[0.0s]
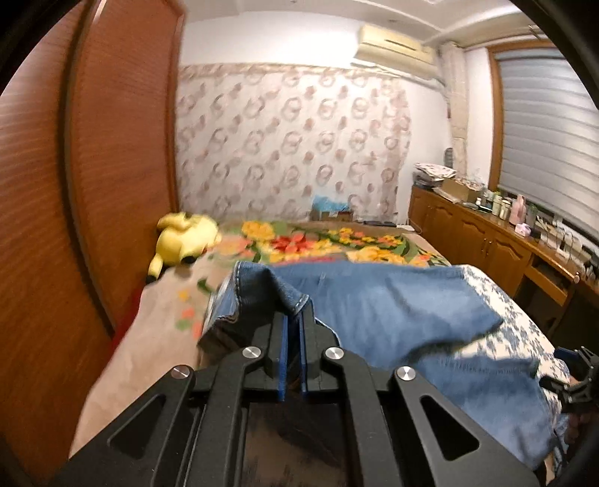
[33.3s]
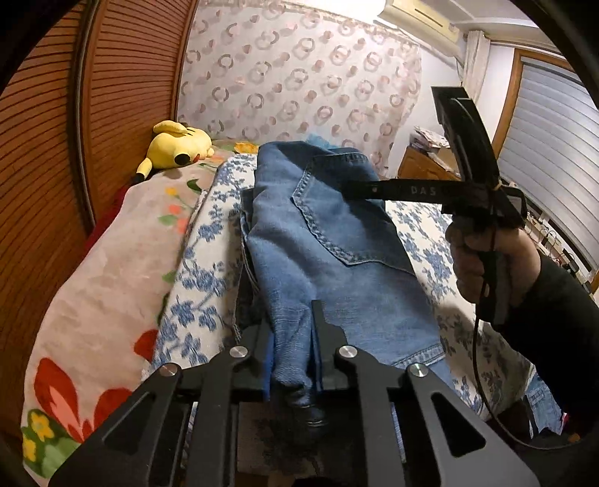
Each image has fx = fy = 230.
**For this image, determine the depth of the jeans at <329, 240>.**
Maybe 0.17m.

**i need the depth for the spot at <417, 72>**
It's about 1.42m away.

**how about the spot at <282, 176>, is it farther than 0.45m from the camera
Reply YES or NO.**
NO

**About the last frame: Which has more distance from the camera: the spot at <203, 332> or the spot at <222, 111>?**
I'd go with the spot at <222, 111>.

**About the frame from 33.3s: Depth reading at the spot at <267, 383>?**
0.07m from the camera.

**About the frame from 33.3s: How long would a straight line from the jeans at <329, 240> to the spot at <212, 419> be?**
Roughly 0.14m in a straight line.

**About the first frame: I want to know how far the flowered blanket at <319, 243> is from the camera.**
Approximately 1.22m.

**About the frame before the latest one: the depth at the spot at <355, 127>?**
Looks like 1.76m.

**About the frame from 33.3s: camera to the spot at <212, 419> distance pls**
Its depth is about 0.05m.

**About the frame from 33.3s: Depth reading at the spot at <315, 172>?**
Its depth is about 0.21m.

